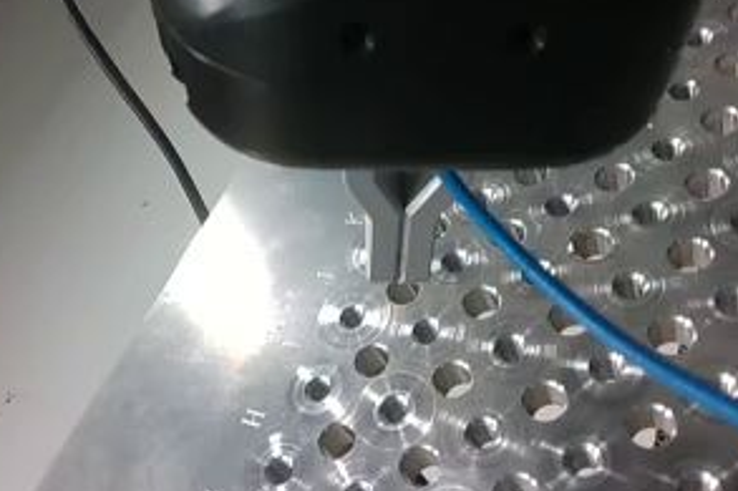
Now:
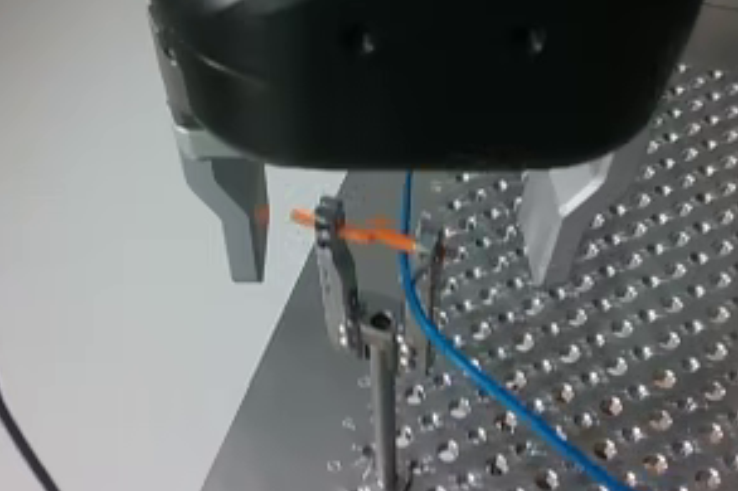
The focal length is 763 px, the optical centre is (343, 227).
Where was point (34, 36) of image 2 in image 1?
out of view
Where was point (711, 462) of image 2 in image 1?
out of view
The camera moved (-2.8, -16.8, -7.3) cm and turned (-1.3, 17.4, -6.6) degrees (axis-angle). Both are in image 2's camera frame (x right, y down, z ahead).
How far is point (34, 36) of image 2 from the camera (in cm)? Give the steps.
In image 1: out of view, so can't triangulate
Depth ≈ 56.4 cm
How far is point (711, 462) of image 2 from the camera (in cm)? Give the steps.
In image 1: out of view, so can't triangulate
Depth ≈ 30.8 cm
